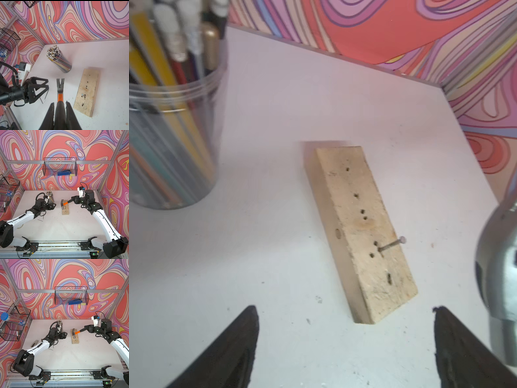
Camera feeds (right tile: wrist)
the wooden block at (363, 232) measured width (cm): 8.7
